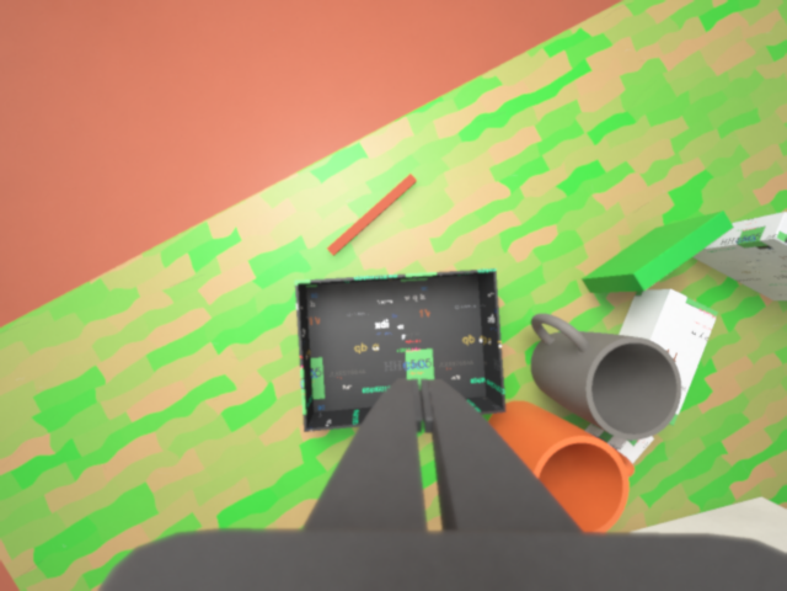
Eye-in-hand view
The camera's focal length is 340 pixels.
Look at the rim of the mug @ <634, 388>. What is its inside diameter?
Roughly 0.074 metres

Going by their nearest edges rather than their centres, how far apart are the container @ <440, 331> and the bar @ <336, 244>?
Roughly 0.026 metres

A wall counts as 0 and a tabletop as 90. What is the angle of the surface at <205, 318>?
Roughly 90°

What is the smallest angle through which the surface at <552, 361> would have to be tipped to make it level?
Roughly 87°

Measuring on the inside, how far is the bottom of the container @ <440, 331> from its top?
Roughly 0.046 metres

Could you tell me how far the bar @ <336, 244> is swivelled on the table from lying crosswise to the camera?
Roughly 43°

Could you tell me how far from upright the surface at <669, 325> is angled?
Roughly 90°

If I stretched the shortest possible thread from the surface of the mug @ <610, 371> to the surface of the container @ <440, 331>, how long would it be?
Roughly 0.034 metres

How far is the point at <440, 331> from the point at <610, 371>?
Roughly 0.178 metres

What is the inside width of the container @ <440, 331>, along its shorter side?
Roughly 0.130 metres

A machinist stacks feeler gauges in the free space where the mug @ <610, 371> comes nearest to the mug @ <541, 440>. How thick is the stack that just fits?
Roughly 0.008 metres

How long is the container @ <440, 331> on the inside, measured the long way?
Roughly 0.181 metres

